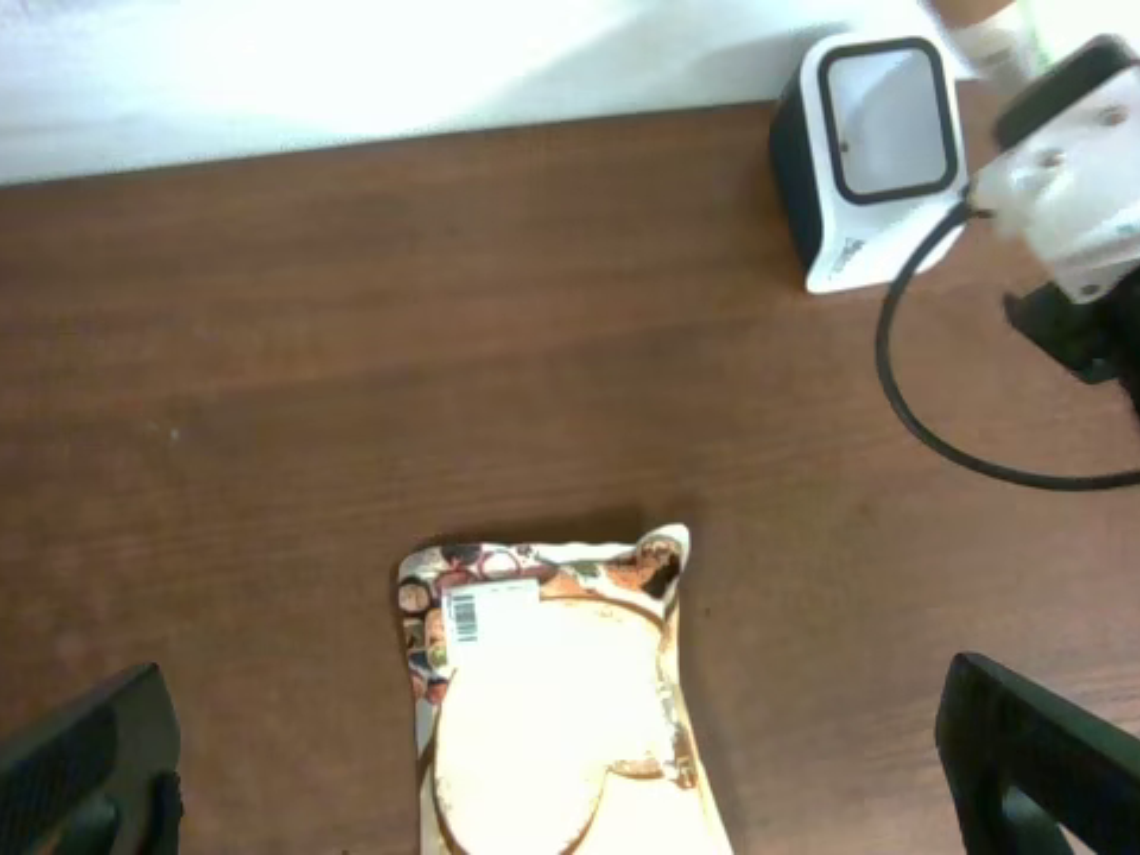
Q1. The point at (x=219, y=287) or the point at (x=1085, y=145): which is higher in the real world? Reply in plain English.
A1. The point at (x=1085, y=145) is higher.

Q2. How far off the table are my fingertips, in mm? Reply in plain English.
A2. I'd estimate 323 mm.

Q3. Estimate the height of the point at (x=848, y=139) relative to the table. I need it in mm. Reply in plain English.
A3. It's 76 mm up.

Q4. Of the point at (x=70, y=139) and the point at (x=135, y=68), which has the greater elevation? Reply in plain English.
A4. It's the point at (x=135, y=68).

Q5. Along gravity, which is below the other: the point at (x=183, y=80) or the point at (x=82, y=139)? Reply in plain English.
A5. It's the point at (x=82, y=139).

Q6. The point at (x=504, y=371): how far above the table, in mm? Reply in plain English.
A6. Its height is 0 mm.

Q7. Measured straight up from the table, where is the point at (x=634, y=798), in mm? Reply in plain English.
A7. Its height is 24 mm.

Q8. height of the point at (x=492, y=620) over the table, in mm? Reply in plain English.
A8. Its height is 24 mm.

